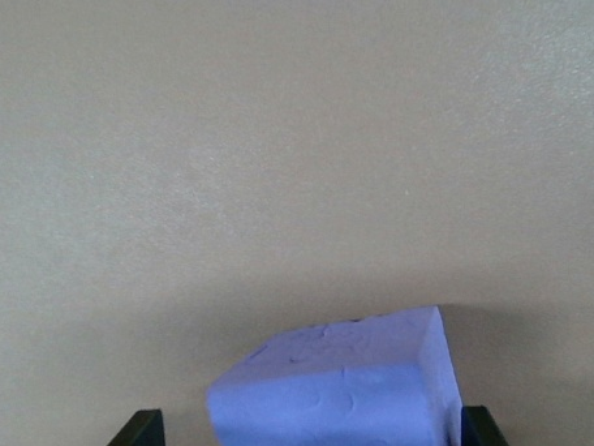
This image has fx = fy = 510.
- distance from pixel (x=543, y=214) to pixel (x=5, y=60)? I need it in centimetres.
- 22.0 centimetres or so.
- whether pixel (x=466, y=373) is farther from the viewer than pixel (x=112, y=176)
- No.
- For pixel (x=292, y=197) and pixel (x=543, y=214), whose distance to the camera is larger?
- Pixel (x=292, y=197), I'd say.
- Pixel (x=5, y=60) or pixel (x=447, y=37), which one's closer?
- Pixel (x=447, y=37) sits closer.
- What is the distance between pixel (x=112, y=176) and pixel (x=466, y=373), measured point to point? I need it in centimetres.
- About 15.3 centimetres, straight-line.
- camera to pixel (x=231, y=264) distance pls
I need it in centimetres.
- I'd estimate 19.2 centimetres.
